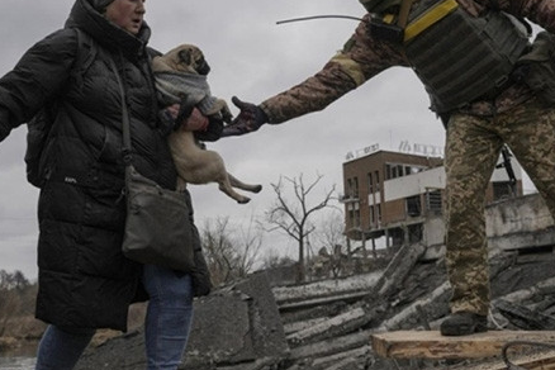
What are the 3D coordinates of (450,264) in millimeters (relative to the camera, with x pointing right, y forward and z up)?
(962, 3976, -442)

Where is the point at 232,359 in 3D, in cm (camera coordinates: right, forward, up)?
(-51, 793, -196)

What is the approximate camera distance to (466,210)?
3874mm

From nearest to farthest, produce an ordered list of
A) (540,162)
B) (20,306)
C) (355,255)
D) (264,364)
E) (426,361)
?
(540,162) → (426,361) → (264,364) → (355,255) → (20,306)

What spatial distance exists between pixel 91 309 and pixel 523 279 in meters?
6.35

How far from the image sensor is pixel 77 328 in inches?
123

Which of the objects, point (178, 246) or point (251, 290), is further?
point (251, 290)

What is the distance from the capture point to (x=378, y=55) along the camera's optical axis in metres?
4.22

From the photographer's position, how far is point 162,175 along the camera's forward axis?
11.2 ft

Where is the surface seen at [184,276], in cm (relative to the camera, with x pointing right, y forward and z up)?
(-44, 331, -43)

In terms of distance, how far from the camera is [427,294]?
9576 millimetres

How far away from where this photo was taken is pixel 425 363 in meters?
4.73

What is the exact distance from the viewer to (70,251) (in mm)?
3096

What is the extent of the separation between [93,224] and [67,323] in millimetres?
446

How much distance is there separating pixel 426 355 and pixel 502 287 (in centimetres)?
517

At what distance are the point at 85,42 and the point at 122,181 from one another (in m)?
0.71

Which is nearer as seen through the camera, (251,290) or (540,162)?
(540,162)

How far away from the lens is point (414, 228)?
48.8 meters

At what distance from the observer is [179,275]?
3.29 metres

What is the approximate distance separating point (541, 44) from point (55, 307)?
2735 mm

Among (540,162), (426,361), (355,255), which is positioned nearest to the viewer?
(540,162)

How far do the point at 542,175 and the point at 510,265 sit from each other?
538cm

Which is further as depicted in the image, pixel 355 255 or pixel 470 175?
pixel 355 255
